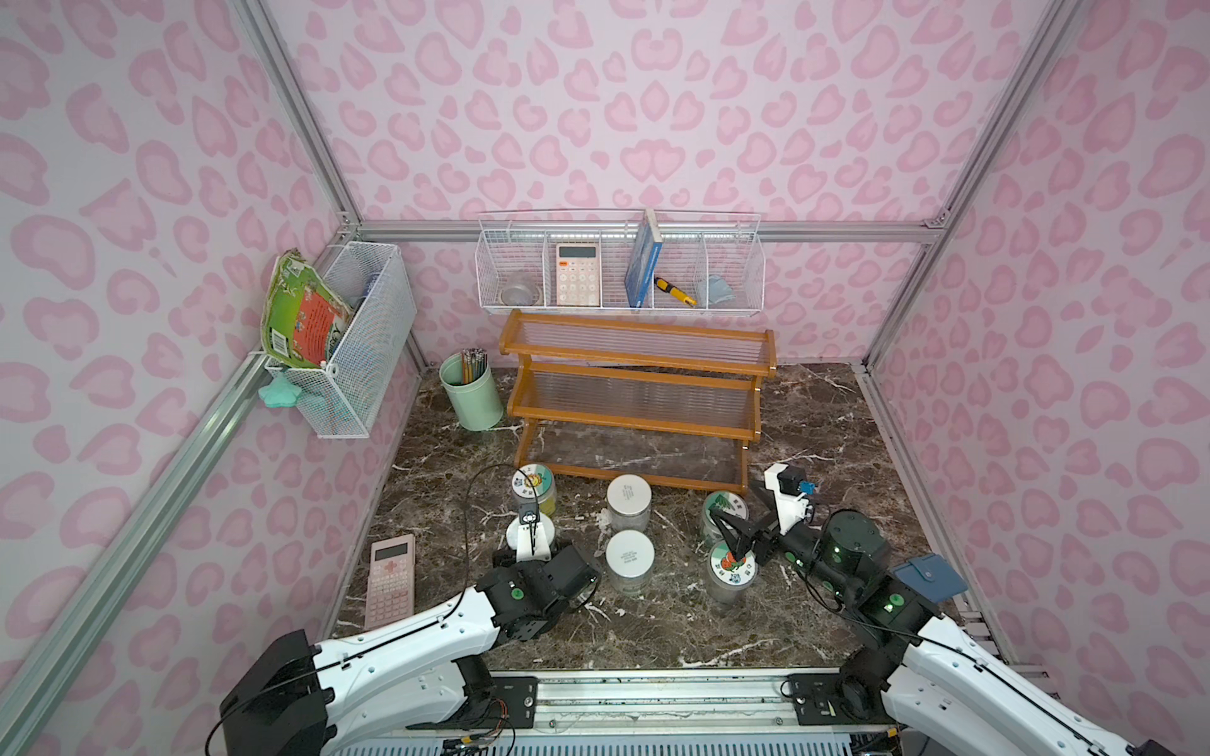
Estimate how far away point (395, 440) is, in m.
1.137
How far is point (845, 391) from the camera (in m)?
1.174
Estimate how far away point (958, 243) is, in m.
0.960
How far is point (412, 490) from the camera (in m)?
1.006
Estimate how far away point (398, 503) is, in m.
0.986
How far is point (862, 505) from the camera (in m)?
0.970
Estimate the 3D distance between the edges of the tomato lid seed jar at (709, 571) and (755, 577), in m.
0.078
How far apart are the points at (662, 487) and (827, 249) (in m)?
0.634
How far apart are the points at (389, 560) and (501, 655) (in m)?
0.285
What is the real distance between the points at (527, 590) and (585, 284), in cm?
60.6
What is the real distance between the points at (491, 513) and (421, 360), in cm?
50.6
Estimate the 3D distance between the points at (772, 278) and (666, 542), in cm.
64.0
